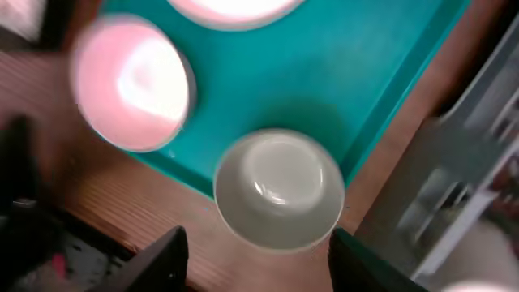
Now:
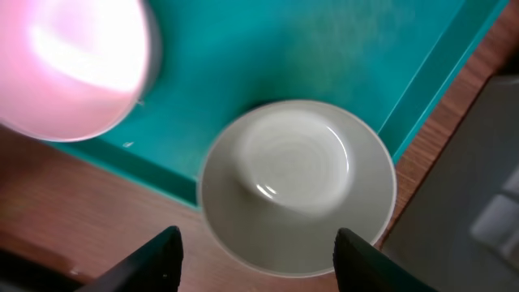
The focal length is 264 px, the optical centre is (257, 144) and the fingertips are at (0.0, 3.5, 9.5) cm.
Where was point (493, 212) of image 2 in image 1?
[409, 213]
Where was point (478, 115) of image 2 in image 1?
[416, 147]
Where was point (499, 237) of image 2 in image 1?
[414, 228]
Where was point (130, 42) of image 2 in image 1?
[178, 90]
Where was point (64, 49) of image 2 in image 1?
[138, 93]
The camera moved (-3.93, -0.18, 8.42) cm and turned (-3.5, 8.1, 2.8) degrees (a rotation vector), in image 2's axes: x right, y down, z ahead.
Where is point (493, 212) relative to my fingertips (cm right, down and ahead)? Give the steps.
In image 1: (409, 213)
Lens distortion: small
With the camera's turn undone = (409, 213) rotated by (3.5, -8.1, -2.8) degrees = (364, 186)
Disparity in x = 364 - 493 = -129 px
Pixels from centre = 364 - 257 = 107 px
Depth = (focal length × move right - pixels from centre × move ahead) / disparity = (264 × (-3.93) - 107 × 8.42) / (-129) = (-1037.52 - 900.94) / (-129) = -1938.46 / (-129) = 15.0 cm
Right of the camera ≈ 13.6 cm
Down from the camera ≈ 3.9 cm
Offset = (right, down, depth) - fingertips = (13.6, 3.9, 15.0) - (0.0, 3.5, 9.5) = (13.6, 0.4, 5.5) cm
Between the fingers? no
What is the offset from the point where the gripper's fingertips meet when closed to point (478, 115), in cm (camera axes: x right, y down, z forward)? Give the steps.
In image 1: (416, 147)
Lens distortion: small
With the camera's turn undone = (416, 147) rotated by (3.5, -8.1, -2.8) degrees = (369, 125)
Disparity in x = 369 - 478 = -109 px
Pixels from centre = 369 - 257 = 112 px
Depth = (focal length × move right - pixels from centre × move ahead) / disparity = (264 × (-3.93) - 112 × 8.42) / (-109) = (-1037.52 - 943.04) / (-109) = -1980.56 / (-109) = 18.2 cm
Right of the camera ≈ 15.4 cm
Down from the camera ≈ -2.1 cm
Offset = (right, down, depth) - fingertips = (15.4, -2.1, 18.2) - (0.0, 3.5, 9.5) = (15.4, -5.6, 8.7) cm
Between the fingers? no
